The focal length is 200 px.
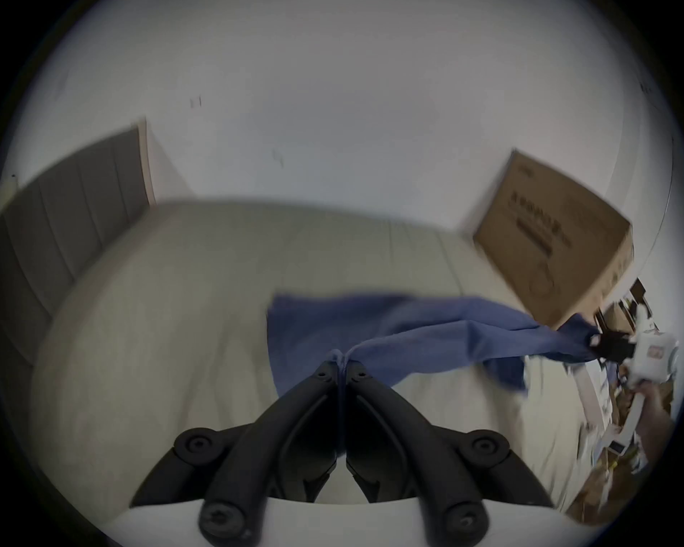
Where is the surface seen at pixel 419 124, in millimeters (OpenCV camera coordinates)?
(262, -510, 546)

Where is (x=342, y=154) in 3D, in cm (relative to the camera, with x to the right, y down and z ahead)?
(0.3, -40.6, 61.9)

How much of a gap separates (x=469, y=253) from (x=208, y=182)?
1.049 meters

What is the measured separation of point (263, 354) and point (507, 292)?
748 mm

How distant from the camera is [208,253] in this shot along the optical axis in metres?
0.406

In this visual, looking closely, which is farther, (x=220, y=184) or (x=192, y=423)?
(x=220, y=184)

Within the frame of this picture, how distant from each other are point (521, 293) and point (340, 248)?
26.59 inches

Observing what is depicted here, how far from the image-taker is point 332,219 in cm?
63.2

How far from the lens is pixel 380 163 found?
64.6 cm

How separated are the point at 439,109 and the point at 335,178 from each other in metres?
0.461

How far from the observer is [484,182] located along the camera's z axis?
0.680 m

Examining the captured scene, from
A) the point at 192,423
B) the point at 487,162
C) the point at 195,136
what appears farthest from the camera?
the point at 487,162

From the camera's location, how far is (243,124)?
1.681 ft

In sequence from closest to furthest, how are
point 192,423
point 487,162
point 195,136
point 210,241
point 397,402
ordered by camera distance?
point 397,402 < point 192,423 < point 210,241 < point 195,136 < point 487,162

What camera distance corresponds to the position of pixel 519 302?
1.733 feet

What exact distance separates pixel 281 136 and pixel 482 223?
3.034ft

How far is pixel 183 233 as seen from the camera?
1.458ft

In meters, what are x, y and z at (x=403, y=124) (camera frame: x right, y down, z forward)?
(0.206, -0.501, 0.548)

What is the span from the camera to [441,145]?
23.35 inches

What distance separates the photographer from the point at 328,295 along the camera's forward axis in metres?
0.385

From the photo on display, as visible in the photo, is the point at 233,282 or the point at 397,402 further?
the point at 233,282

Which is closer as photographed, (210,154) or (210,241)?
(210,241)

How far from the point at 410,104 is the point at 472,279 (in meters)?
0.605
